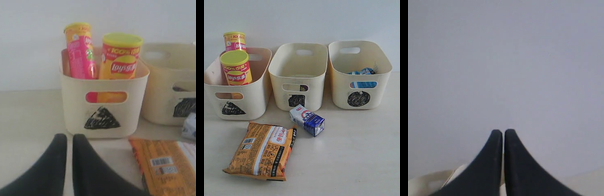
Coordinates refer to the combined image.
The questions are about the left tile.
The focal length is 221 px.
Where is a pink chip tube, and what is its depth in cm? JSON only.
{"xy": [81, 51], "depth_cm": 54.3}
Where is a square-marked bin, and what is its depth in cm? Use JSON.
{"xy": [164, 106], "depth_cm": 47.8}
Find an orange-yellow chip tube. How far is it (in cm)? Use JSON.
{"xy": [119, 58], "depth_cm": 38.2}
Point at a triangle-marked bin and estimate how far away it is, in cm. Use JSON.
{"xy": [74, 108], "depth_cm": 43.9}
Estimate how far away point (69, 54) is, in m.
0.56
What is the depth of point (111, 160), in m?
0.42
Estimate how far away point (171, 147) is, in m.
0.38
